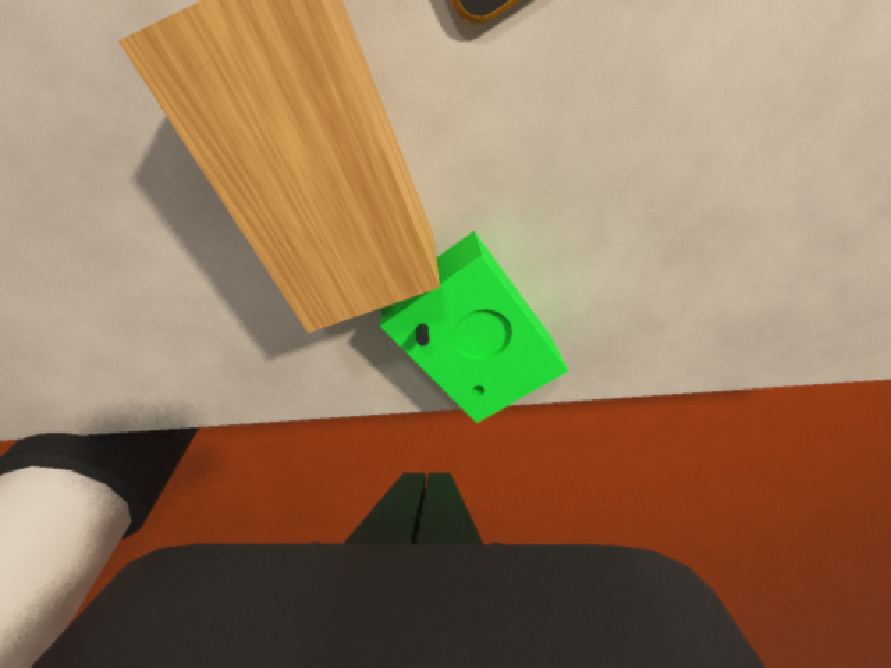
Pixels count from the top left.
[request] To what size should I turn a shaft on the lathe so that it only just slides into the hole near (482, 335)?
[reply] about 29 millimetres
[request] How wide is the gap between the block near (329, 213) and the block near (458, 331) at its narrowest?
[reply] about 9 millimetres
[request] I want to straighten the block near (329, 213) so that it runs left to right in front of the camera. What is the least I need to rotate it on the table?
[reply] about 70°
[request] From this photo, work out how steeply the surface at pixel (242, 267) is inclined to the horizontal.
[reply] about 0°
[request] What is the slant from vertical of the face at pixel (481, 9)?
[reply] about 88°
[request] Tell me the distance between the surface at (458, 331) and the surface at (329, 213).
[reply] about 86 millimetres
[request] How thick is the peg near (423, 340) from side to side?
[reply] about 6 millimetres
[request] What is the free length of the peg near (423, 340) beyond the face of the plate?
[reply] about 10 millimetres
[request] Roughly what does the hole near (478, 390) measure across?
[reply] about 7 millimetres
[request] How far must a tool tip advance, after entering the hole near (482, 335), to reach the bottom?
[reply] about 3 millimetres
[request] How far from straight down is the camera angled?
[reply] about 33°
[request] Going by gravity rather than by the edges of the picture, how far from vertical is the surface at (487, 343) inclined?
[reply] about 90°
